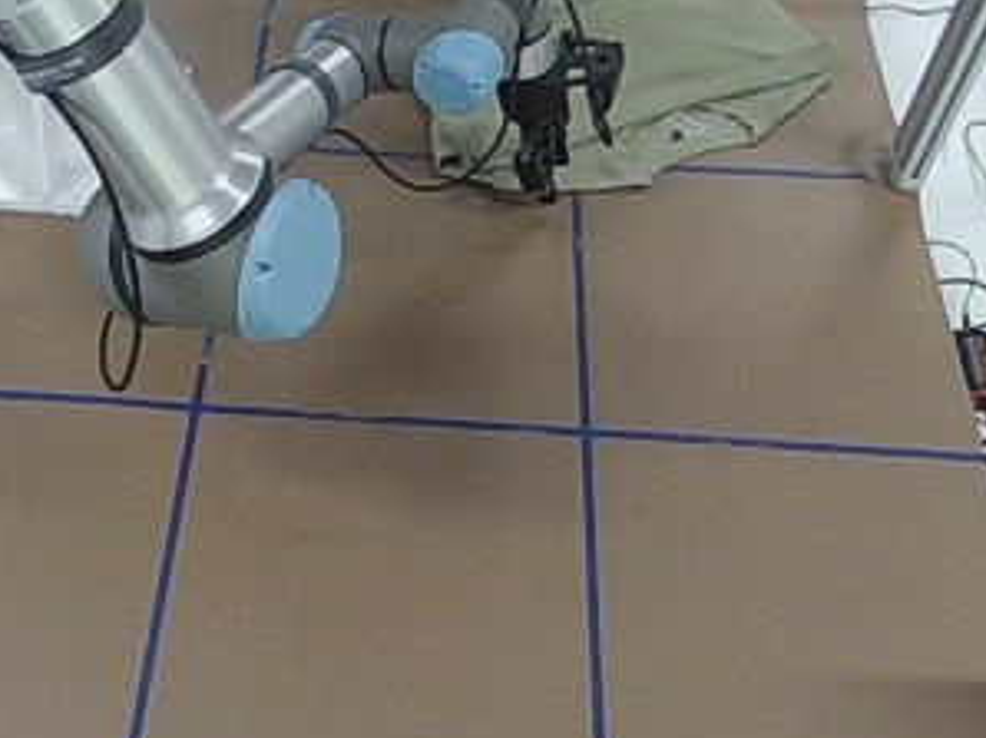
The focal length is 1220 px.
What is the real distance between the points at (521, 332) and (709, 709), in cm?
45.1
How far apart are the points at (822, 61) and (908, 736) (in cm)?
90.2
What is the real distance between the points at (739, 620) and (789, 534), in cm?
11.6
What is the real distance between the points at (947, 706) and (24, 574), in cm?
84.0
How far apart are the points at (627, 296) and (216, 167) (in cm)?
65.5
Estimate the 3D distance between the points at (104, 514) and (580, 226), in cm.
63.8
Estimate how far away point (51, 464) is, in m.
1.215
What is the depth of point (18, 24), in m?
0.714
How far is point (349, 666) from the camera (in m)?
1.090
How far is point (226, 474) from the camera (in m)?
1.213
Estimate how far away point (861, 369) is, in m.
1.293
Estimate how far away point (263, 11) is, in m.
1.649
